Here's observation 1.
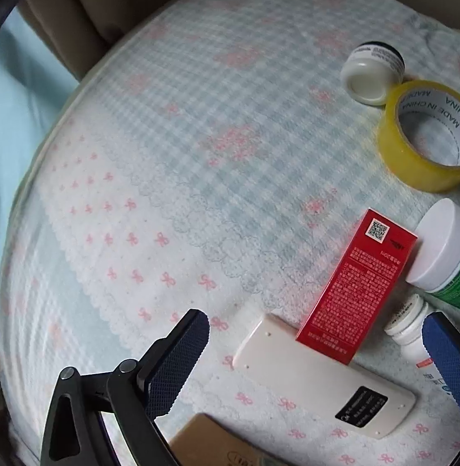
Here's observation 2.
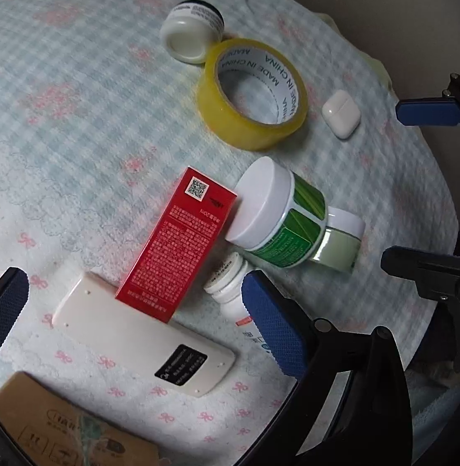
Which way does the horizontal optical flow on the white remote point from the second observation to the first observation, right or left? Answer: Right.
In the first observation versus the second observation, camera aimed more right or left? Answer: Left.
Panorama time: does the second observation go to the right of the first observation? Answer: Yes.
